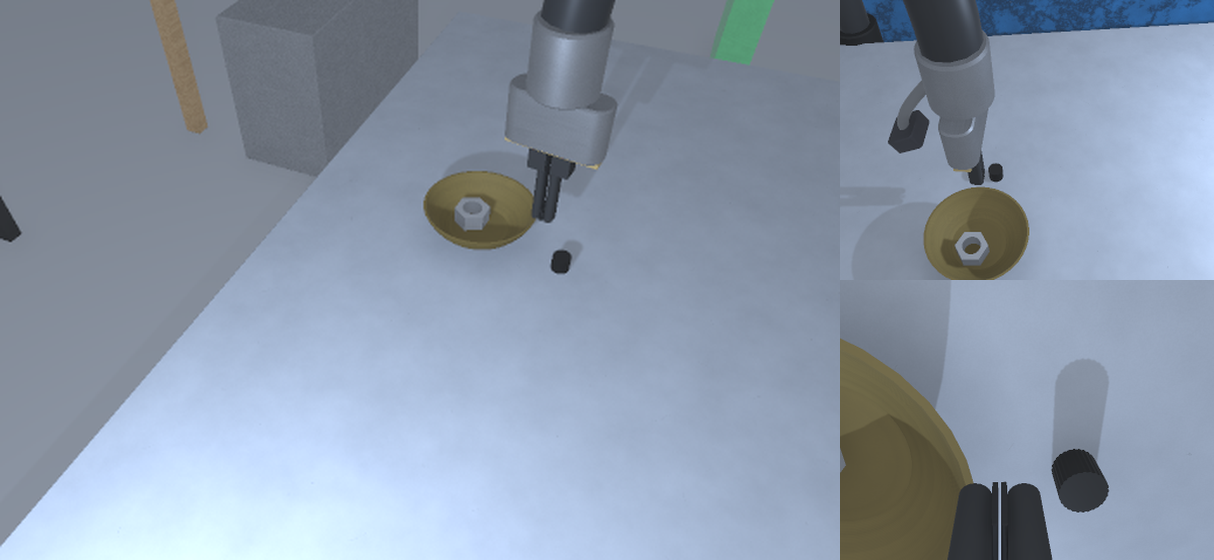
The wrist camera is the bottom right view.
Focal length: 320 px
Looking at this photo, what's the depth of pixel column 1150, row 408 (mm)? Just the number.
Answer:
151
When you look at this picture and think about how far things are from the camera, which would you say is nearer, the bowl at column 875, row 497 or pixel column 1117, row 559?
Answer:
bowl at column 875, row 497
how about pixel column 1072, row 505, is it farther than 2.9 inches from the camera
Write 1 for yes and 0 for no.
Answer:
1
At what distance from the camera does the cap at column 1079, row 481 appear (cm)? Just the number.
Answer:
14.0
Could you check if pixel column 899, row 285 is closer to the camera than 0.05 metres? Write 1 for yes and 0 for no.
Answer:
0
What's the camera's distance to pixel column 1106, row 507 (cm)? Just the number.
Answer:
17.3
